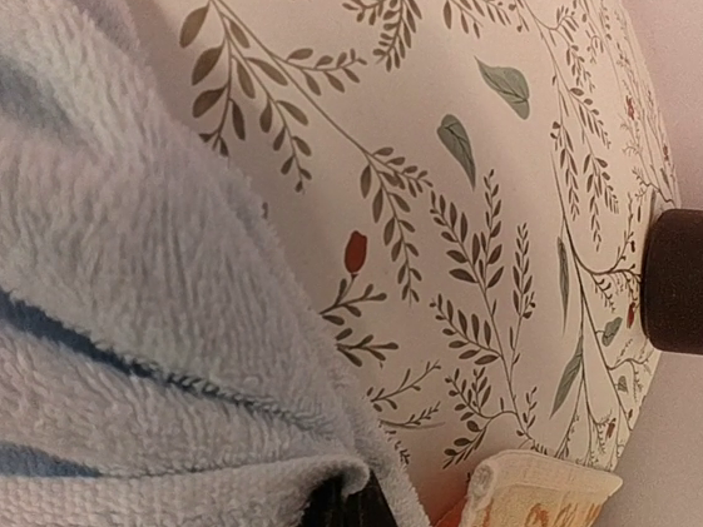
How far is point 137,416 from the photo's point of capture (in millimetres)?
71

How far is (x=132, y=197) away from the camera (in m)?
0.070

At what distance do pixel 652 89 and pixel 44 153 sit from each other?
0.353m

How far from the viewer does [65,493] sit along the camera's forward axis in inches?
2.41

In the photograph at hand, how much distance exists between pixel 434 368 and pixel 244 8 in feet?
0.350

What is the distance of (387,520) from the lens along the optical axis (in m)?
0.068

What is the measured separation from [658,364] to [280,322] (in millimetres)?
394

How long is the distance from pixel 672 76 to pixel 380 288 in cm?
32.1

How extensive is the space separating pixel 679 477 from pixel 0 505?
0.402 meters

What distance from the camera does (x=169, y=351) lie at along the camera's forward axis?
0.075 metres

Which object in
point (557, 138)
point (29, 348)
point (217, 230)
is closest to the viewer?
point (29, 348)

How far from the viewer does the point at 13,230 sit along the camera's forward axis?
5.7 cm

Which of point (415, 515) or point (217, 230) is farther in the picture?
point (415, 515)

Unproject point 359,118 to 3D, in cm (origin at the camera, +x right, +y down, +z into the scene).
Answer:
(0.2, -3.5, 9.9)

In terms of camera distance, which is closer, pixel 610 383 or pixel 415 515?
pixel 415 515

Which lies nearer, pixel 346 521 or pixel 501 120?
pixel 346 521

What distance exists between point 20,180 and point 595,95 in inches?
8.97

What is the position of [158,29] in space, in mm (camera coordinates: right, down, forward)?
(-38, -47, 70)

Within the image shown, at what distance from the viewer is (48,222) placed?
6.1cm

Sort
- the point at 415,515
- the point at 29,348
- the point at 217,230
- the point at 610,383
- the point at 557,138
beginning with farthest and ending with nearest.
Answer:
the point at 610,383 > the point at 557,138 > the point at 415,515 > the point at 217,230 > the point at 29,348

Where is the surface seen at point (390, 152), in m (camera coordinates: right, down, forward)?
(0.010, -0.028, 0.106)

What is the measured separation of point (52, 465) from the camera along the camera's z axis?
0.061m

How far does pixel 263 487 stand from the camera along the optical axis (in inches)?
3.31
